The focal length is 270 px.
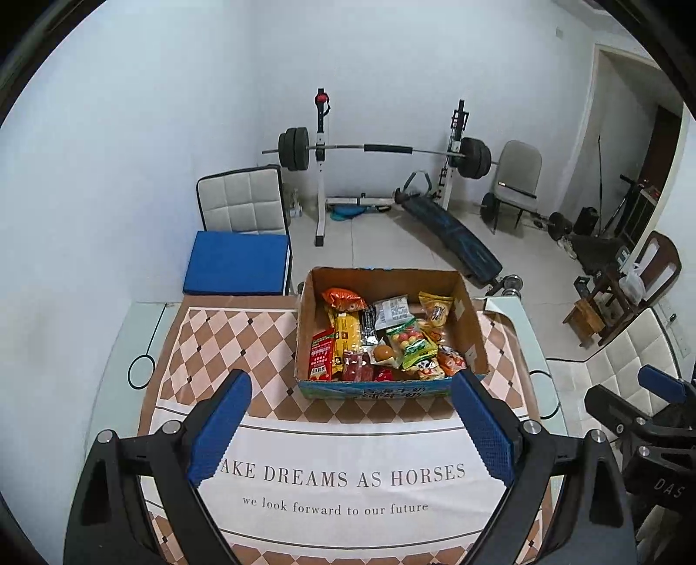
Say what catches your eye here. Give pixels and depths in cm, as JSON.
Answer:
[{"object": "open cardboard box", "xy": [472, 330], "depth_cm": 49.3}, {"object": "blue cushion", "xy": [237, 263], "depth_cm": 102.0}, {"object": "barbell rack", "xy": [374, 149], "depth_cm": 162.4}, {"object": "checkered tablecloth", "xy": [244, 343], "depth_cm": 56.4}, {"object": "red pack", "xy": [321, 353], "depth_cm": 52.0}, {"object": "yellow pack", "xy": [347, 334], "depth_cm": 53.5}]

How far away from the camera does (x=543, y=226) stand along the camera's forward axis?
2.282 metres

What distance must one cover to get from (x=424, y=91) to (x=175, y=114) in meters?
1.677

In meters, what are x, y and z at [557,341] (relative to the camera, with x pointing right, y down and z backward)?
(1.385, 0.306, -1.372)

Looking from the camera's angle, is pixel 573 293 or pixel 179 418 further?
pixel 573 293

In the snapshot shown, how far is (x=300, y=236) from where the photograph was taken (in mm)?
2017

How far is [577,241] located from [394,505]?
9.932ft

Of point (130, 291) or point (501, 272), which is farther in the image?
point (501, 272)

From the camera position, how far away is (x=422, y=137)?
1.795m

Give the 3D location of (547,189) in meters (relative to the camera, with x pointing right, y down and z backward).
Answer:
(2.042, -1.097, -2.037)

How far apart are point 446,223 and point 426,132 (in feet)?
2.481

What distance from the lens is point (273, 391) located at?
1.620 ft

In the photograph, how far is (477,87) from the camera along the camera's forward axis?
55.44 inches

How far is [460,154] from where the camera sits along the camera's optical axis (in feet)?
5.254

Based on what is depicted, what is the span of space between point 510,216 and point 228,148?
8.501 ft

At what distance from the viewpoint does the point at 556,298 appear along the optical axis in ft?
5.324

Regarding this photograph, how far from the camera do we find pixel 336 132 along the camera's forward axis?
5.772 feet

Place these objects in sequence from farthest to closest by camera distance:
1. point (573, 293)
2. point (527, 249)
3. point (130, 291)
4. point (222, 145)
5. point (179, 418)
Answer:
point (527, 249), point (573, 293), point (222, 145), point (130, 291), point (179, 418)
